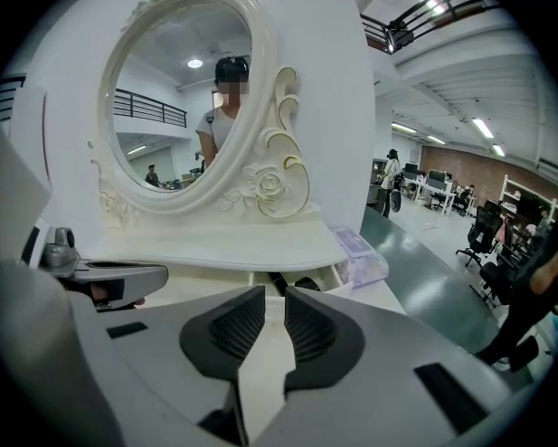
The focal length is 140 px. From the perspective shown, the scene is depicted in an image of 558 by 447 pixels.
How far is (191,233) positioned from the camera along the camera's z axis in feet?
0.98

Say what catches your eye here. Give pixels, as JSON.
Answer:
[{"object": "clear plastic box", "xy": [360, 257]}, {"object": "small drawer", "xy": [291, 281]}]

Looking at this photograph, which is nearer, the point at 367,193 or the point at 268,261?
the point at 268,261

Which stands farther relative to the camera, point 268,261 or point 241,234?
point 241,234

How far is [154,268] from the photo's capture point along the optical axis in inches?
5.03

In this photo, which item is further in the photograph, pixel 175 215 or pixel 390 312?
pixel 175 215

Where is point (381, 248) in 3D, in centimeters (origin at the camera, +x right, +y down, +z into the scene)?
(142.0, 35.1, 164.3)

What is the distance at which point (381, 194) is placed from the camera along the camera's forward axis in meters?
2.79

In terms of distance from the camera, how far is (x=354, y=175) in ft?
1.02

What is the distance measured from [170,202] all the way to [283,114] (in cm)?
30.6

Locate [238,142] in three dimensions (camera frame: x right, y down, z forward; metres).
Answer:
(-0.074, -0.149, 0.223)

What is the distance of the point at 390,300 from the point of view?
0.21 meters

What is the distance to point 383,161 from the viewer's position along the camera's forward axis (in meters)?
2.69

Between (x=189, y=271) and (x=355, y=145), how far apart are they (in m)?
0.52

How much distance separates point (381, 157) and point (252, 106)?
13.123 feet

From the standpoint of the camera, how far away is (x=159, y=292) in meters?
0.23

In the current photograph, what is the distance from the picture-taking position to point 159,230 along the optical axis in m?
0.31

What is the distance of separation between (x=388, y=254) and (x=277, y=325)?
6.493ft
